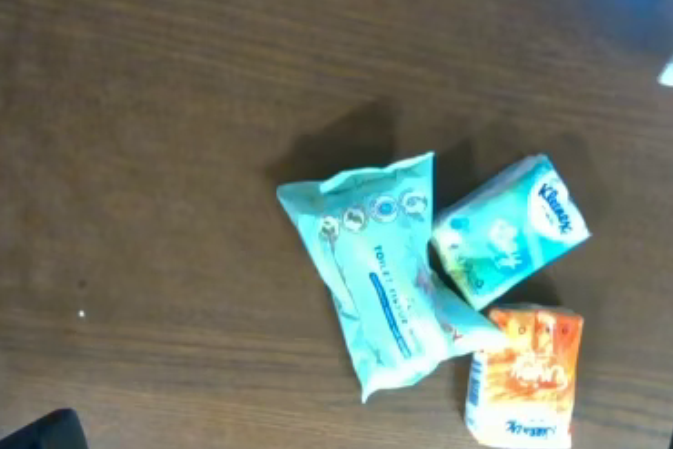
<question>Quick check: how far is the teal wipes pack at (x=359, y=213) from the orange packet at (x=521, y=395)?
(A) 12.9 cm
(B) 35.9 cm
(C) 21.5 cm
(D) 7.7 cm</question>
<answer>(A) 12.9 cm</answer>
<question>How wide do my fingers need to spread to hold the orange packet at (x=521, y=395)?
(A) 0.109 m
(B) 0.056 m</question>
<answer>(B) 0.056 m</answer>
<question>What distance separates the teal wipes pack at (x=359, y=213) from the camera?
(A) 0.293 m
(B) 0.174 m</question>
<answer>(A) 0.293 m</answer>
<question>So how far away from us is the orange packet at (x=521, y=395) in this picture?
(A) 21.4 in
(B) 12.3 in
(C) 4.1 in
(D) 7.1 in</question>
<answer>(B) 12.3 in</answer>
